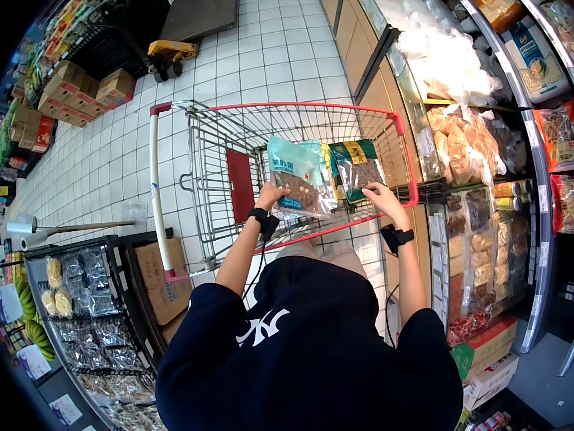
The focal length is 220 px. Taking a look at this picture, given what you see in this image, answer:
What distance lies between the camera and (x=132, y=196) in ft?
5.201

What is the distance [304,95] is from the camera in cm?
149.0

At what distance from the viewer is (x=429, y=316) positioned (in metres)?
0.325

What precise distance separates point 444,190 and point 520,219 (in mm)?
584

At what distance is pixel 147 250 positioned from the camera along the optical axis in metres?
1.136

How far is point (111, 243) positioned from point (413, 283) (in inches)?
48.53

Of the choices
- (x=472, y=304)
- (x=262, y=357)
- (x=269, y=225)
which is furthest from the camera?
(x=472, y=304)

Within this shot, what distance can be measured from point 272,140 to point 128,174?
162.5 centimetres

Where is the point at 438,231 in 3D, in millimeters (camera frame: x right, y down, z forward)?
(545, 59, 661)

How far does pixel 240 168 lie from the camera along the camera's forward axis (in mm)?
813

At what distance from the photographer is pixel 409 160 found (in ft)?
2.215

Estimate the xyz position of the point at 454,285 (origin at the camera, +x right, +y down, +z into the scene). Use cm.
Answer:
(65.7, 28.8, 65.9)

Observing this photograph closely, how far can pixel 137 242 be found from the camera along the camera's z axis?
106.8 centimetres

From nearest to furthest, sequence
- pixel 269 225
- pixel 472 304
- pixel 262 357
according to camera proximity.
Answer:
1. pixel 262 357
2. pixel 269 225
3. pixel 472 304

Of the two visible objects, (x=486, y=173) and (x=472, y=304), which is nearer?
(x=486, y=173)

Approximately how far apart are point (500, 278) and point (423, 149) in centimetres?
73.2

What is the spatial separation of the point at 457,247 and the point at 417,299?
1.507 ft

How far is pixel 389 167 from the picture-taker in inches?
33.64

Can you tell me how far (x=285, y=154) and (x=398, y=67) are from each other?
1.965ft

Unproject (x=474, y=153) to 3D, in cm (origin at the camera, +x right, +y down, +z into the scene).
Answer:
(65.2, -22.1, 54.5)

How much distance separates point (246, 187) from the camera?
2.643ft

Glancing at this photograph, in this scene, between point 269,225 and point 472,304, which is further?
point 472,304
